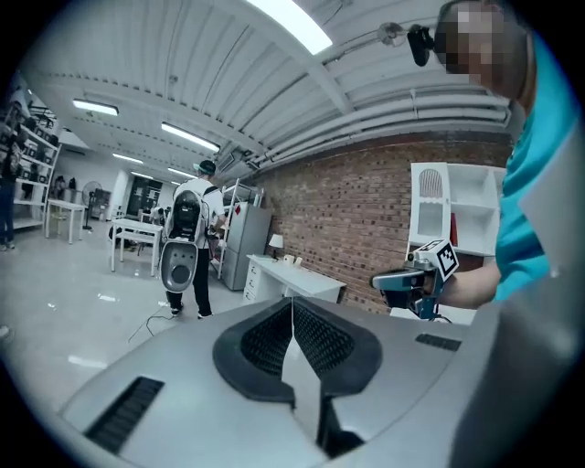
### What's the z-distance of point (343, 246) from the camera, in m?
1.537 meters.

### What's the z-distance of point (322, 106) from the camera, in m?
1.460 meters.

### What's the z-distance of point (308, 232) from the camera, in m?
1.922 meters.

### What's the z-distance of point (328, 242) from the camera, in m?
1.679 meters.

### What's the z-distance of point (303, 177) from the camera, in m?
2.156 meters.

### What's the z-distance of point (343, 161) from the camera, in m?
1.699 meters.

